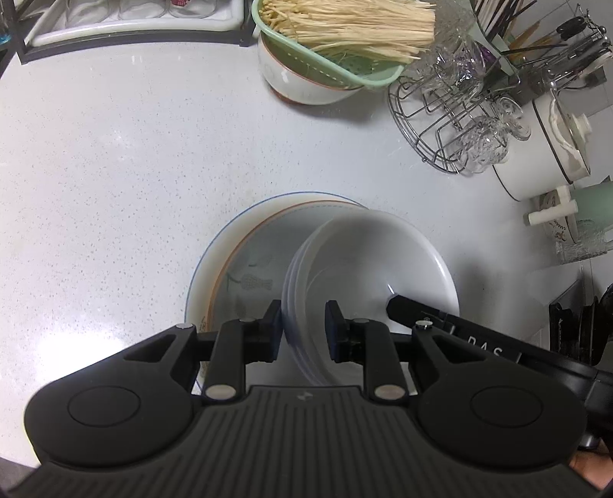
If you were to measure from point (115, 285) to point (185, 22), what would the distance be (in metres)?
0.276

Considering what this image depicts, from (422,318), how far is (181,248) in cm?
17.6

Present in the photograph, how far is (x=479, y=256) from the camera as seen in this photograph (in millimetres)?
355

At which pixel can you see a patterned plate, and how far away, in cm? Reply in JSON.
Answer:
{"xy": [238, 252], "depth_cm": 17.2}

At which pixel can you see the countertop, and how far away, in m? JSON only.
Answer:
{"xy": [114, 153], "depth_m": 0.194}

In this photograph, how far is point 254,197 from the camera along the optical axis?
0.238 meters

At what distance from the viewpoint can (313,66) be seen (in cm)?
19.8

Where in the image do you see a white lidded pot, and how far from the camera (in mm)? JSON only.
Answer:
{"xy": [543, 145], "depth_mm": 331}

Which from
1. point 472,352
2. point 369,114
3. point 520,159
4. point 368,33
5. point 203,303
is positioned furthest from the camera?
point 520,159

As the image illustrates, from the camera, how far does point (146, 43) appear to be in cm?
22.2

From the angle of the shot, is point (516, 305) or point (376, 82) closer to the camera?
point (376, 82)

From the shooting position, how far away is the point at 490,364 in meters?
0.063

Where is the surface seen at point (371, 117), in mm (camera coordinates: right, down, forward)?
(80, -152, 322)

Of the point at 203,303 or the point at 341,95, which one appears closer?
the point at 203,303

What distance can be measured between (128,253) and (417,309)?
204 mm

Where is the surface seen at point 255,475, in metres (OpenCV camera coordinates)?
(-0.009, 0.040, 0.037)

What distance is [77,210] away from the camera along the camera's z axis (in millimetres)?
173

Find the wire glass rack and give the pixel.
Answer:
[452, 114]

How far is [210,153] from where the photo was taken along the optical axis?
0.230m

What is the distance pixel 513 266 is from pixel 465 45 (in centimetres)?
36.1

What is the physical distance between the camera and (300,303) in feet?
0.429
